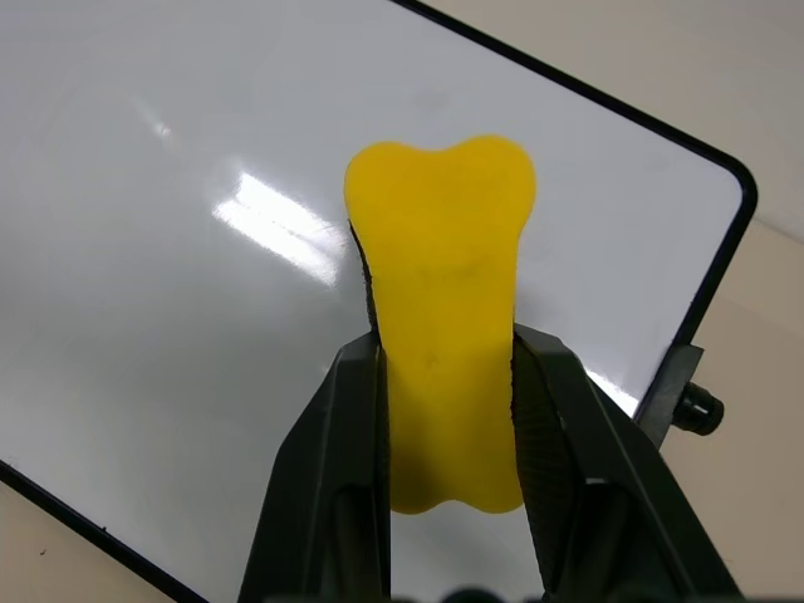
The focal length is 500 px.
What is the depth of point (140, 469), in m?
0.141
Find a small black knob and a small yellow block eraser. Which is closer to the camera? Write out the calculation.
Small black knob: at (699, 411), depth ≈ 13.7 cm
Small yellow block eraser: at (440, 216), depth ≈ 9.1 cm
Comparison: 9.1 < 13.7
Closer: small yellow block eraser
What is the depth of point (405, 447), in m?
0.093
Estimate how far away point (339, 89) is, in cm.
15.8
